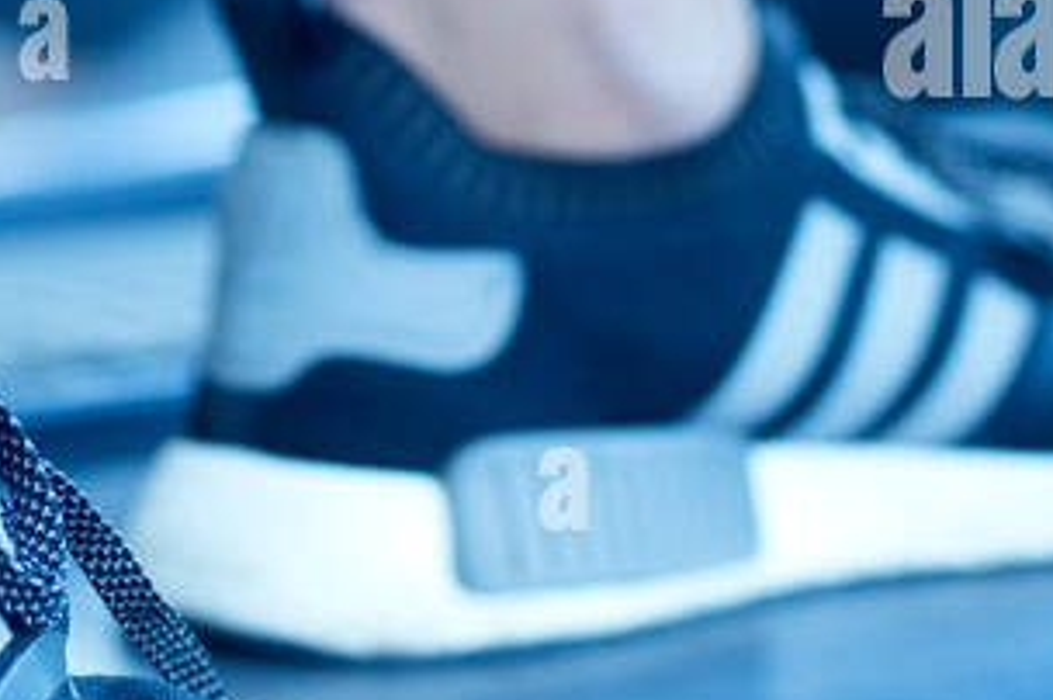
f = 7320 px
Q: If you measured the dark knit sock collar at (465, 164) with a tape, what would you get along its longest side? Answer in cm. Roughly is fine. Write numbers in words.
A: Eleven centimetres.
